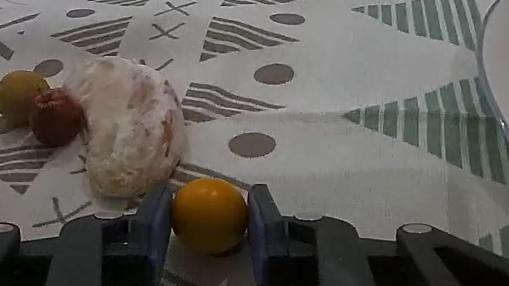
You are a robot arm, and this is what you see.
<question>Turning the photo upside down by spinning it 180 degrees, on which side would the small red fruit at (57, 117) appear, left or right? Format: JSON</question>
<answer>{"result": "right"}</answer>
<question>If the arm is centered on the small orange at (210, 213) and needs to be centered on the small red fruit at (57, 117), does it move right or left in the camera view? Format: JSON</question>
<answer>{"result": "left"}</answer>
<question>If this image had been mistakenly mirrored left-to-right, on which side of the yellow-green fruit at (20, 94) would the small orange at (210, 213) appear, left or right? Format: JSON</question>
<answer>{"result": "left"}</answer>
